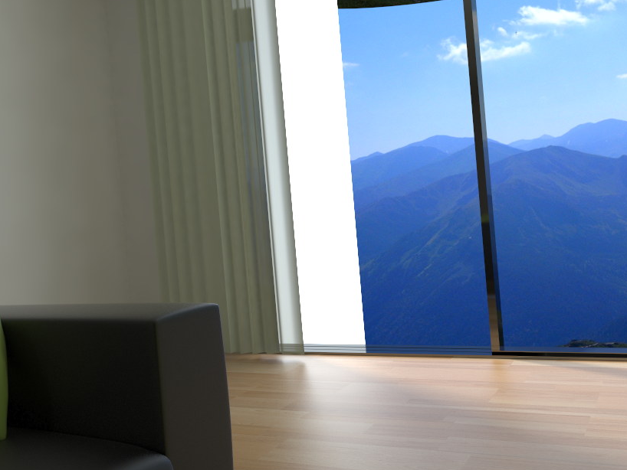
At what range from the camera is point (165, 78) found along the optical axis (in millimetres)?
4186

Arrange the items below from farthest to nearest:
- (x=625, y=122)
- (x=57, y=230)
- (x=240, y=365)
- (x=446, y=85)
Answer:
(x=446, y=85) → (x=625, y=122) → (x=57, y=230) → (x=240, y=365)

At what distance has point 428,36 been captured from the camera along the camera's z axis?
31.3 ft

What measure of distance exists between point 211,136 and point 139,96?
750mm

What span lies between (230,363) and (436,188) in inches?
247

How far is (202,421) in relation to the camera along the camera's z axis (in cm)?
162

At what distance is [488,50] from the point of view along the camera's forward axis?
9.34 m

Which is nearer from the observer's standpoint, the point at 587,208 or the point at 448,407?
the point at 448,407

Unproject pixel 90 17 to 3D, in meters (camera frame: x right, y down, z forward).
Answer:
(-1.45, -1.42, 4.43)

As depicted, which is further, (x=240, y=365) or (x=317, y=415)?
(x=240, y=365)

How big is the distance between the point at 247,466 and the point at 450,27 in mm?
8368

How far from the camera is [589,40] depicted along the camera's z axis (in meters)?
8.84

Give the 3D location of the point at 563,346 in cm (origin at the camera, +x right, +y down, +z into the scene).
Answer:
(341, 152, 923)

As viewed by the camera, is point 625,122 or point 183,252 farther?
point 625,122

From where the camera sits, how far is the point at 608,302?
897 cm

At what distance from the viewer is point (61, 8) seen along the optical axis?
4.22 m

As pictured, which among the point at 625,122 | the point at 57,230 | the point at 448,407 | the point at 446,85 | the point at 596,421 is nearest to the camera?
the point at 596,421

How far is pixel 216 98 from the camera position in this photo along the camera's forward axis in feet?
13.3

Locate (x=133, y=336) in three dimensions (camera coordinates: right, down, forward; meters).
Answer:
(-0.40, 0.22, 1.52)

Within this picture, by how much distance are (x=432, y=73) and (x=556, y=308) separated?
145 inches

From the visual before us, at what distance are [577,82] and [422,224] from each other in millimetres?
2825

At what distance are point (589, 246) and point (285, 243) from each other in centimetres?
643

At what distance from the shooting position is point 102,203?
175 inches
